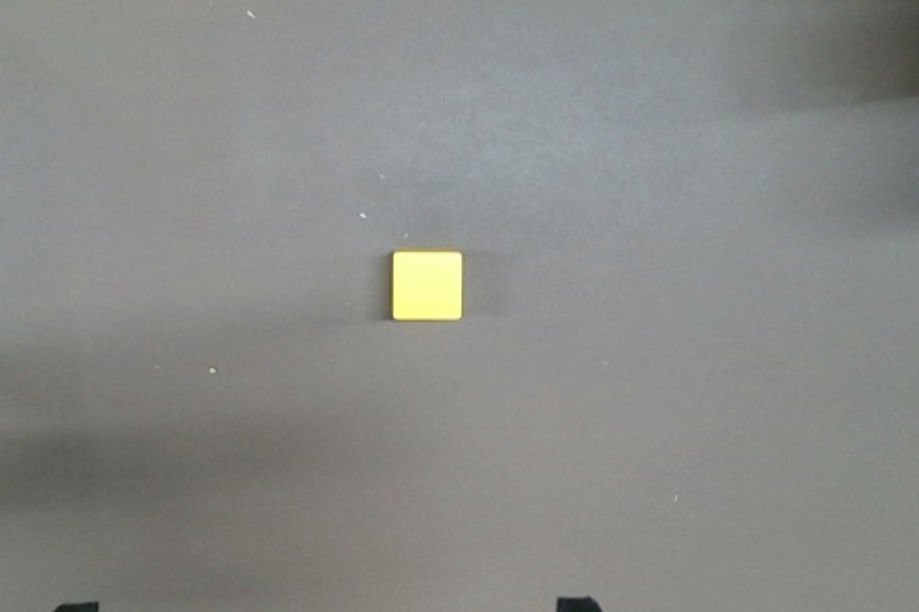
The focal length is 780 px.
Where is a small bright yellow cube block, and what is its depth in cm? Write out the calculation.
Pixel: (426, 275)
Opposite edges: (392, 285), (462, 285)
Size in the image = 462 - 392 = 70 px
Real size ≈ 5.0 cm
Depth = focal length * real size / size in the image = 780 * 5.0 / 70 = 55.7 cm
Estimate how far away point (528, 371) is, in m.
0.618
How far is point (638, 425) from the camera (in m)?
0.623
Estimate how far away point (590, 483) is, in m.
0.632
